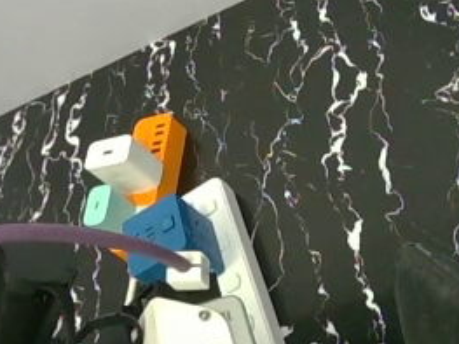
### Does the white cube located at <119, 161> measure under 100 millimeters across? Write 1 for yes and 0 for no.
1

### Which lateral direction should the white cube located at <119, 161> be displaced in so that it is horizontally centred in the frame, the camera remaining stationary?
right

